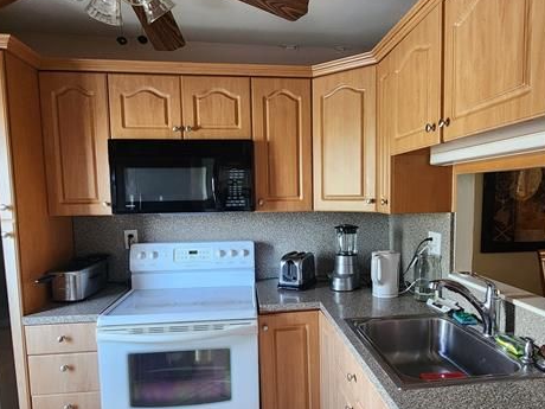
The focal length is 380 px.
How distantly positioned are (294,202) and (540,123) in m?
1.39

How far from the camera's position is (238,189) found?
2.10 meters

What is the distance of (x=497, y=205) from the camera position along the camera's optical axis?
193 cm

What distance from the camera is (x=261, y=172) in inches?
85.9

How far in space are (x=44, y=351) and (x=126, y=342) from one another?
45 cm

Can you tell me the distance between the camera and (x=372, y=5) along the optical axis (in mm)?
1966

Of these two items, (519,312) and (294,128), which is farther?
(294,128)

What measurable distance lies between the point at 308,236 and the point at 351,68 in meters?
1.05

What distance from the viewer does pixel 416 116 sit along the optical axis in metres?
1.50

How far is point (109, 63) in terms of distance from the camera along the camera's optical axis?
6.83 ft

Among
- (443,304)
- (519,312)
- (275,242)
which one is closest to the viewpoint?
(519,312)

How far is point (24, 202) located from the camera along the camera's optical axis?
6.23 feet

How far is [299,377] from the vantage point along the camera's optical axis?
1951 millimetres

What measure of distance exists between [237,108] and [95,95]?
75 centimetres

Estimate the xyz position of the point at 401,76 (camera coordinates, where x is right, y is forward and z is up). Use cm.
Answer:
(56, 165, 54)

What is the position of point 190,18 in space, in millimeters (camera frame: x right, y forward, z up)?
(-432, 2125, 991)

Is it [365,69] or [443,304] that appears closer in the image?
[443,304]

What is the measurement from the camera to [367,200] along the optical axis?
2.01 meters

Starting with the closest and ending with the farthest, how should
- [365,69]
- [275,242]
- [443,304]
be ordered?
[443,304]
[365,69]
[275,242]

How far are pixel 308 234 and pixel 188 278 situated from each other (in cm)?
81

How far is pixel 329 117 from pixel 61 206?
5.09ft

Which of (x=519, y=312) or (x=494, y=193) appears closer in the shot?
(x=519, y=312)

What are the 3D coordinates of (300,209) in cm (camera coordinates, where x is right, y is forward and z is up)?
(17, 222, -3)
